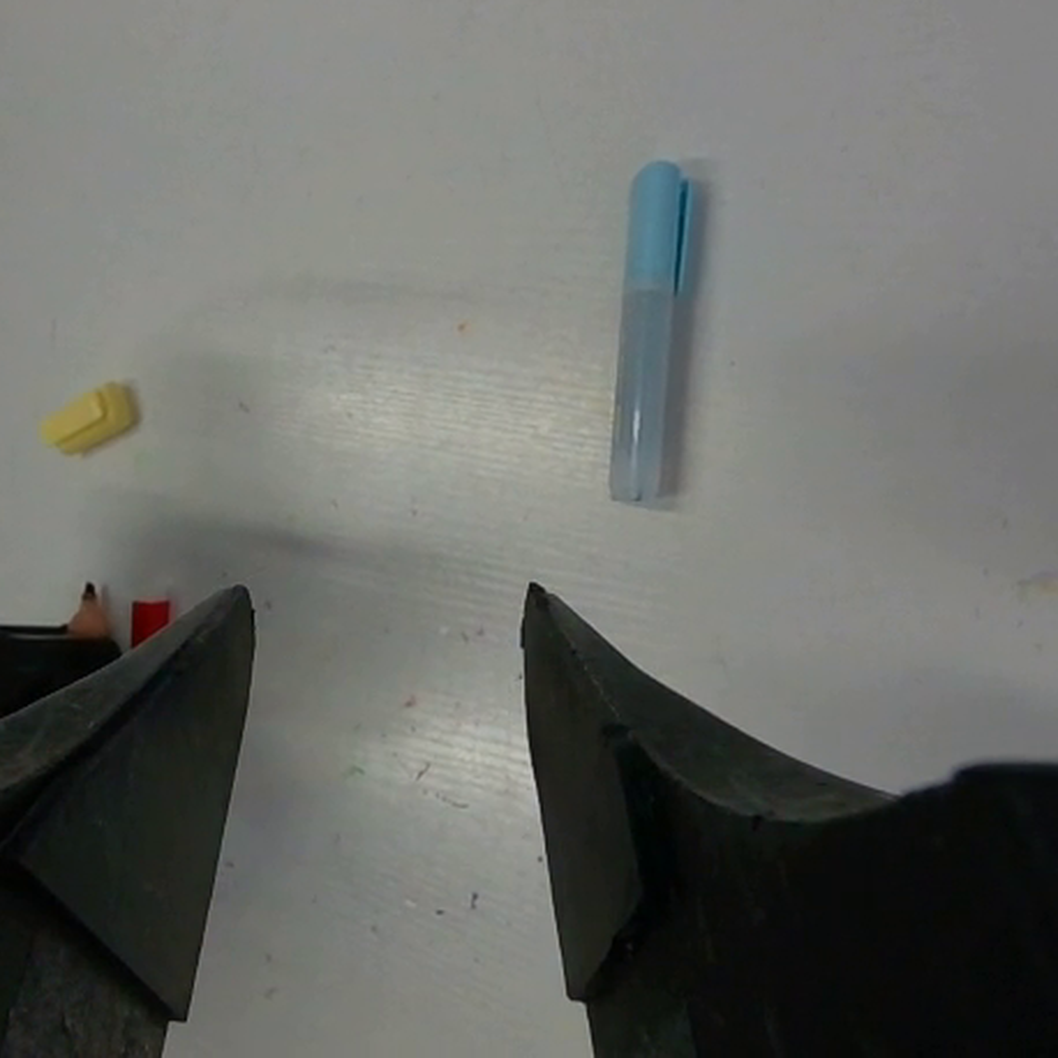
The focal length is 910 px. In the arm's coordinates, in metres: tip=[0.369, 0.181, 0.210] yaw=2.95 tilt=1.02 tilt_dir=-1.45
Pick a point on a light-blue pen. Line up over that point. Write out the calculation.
Light-blue pen: pixel (661, 197)
Where the gripper would land: (653, 584)
Offset right in the picture ≈ 0.011 m
Offset up in the picture ≈ 0.133 m
Picture right, in the arm's axes = (cos(yaw), sin(yaw)) = (cos(2.95), sin(2.95)) = (-0.982, 0.190)
Picture up, in the arm's axes = (-sin(yaw), cos(yaw)) = (-0.190, -0.982)
Move = offset right * picture right + offset up * picture up = 0.011 * (-0.982, 0.190) + 0.133 * (-0.190, -0.982) = (-0.036, -0.129) m
Goal = tip + move = (0.369, 0.181) + (-0.036, -0.129) = (0.333, 0.052) m
Distance to move = sqrt((-0.036)^2 + (-0.129)^2) = 0.134 m
Lined up already (within 0.02 m)? 0.134 >= 0.02, so no
